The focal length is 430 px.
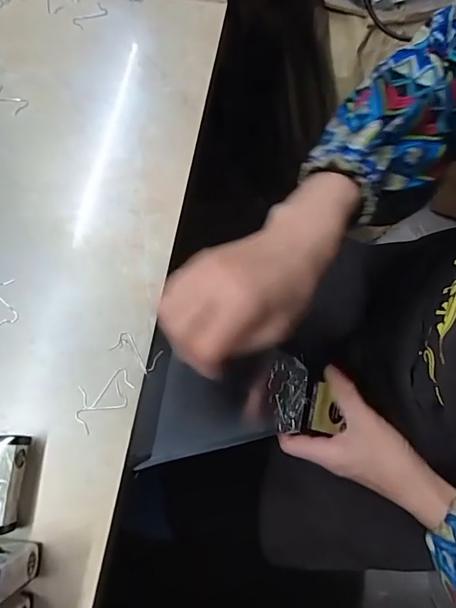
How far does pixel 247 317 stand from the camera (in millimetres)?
267

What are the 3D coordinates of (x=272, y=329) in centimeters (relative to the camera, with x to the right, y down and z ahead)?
(3.0, 1.6, 28.5)

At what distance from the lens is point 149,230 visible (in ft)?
1.12

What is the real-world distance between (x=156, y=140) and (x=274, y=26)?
0.52m

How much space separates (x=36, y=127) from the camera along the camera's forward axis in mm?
377

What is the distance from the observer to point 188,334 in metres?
0.28

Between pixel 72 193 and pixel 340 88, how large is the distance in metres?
0.61

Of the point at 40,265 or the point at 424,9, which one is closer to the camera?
the point at 40,265

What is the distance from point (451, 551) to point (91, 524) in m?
0.25

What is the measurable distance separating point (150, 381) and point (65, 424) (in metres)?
0.06

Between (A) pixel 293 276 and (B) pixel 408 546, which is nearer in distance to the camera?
(A) pixel 293 276

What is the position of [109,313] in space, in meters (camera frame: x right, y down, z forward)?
(-0.088, 0.006, 0.320)

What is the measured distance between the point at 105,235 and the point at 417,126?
0.26m

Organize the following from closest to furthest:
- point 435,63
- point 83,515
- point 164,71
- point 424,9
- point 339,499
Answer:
point 83,515 → point 435,63 → point 164,71 → point 339,499 → point 424,9

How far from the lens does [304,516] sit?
45.8 centimetres

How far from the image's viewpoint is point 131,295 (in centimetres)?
32.4

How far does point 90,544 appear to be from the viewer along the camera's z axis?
0.893 feet

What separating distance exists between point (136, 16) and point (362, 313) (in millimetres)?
401

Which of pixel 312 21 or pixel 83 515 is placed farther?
pixel 312 21

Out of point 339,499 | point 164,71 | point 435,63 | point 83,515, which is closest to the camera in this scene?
point 83,515

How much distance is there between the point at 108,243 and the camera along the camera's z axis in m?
0.34

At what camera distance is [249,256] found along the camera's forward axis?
28.9 centimetres

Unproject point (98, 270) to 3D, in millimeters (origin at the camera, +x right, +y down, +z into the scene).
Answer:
(-100, -27, 331)
